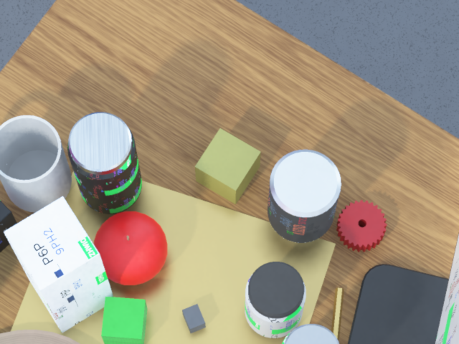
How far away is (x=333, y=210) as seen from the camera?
5.226ft

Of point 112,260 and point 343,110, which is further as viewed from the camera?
point 343,110

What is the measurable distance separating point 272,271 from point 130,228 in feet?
0.532

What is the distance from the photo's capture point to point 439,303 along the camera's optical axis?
1628 mm

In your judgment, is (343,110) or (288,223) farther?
(343,110)

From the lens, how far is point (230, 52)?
1.729m

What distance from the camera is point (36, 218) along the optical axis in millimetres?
1458

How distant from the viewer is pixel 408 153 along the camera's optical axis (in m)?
1.692

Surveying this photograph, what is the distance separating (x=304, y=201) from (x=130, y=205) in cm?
21.2

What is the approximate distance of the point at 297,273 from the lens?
1.539 metres

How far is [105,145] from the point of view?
60.27 inches

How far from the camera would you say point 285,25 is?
254.5cm

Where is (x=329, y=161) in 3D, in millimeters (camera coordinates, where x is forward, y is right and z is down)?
(1572, 104, -11)

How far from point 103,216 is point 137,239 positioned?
0.096 metres

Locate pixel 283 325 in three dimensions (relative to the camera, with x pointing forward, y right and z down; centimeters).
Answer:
(156.4, 5.6, 16.0)

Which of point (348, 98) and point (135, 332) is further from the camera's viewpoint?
point (348, 98)

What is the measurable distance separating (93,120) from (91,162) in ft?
0.147
